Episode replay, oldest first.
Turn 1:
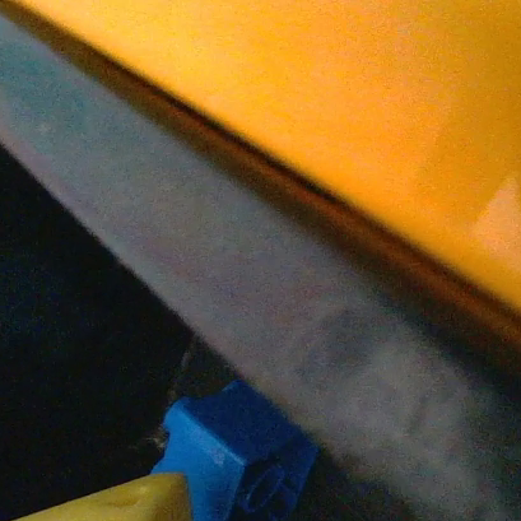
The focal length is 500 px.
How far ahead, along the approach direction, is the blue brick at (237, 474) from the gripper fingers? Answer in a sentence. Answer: The gripper's remaining advance to be level with the blue brick at (237, 474) is 0.8 cm.
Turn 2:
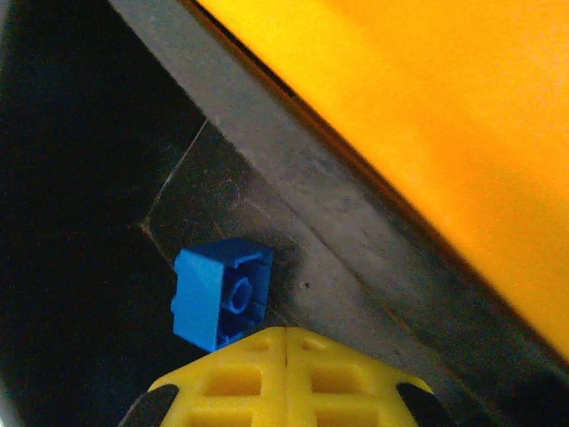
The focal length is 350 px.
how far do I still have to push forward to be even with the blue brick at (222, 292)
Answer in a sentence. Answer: To be level with the blue brick at (222, 292), the gripper must still advance 2.6 cm.
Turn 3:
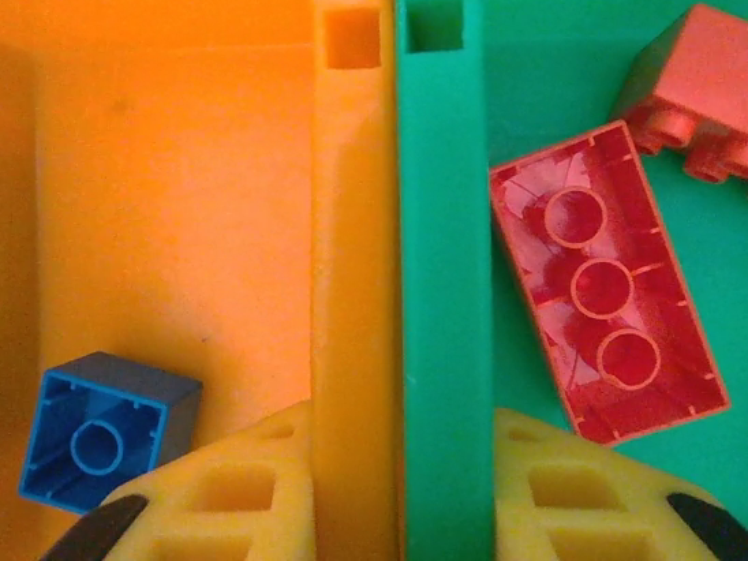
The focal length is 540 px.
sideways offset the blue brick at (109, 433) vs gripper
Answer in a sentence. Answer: The lateral move that lines the hand up with the blue brick at (109, 433) is 8.0 cm to the left.
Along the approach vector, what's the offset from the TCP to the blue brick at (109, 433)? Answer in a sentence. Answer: The fingertips would draw level with the blue brick at (109, 433) after a forward move of 3.9 cm.
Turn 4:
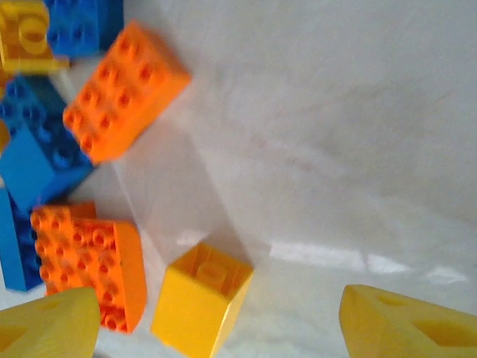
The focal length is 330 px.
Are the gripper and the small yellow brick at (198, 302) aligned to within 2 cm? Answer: no
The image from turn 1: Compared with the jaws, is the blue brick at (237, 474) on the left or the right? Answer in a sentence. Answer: Relative to the gripper, the blue brick at (237, 474) is on the left.
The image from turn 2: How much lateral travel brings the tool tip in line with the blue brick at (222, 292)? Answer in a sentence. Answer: Measured sideways from the fingers, the position of the blue brick at (222, 292) is 2.1 cm to the left.
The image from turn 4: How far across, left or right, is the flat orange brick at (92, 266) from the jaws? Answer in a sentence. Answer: The lateral offset of the flat orange brick at (92, 266) from the gripper fingertips is 6.8 cm to the left.
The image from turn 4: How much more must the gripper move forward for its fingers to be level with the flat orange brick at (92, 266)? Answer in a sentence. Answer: The gripper's remaining advance to be level with the flat orange brick at (92, 266) is 7.2 cm.
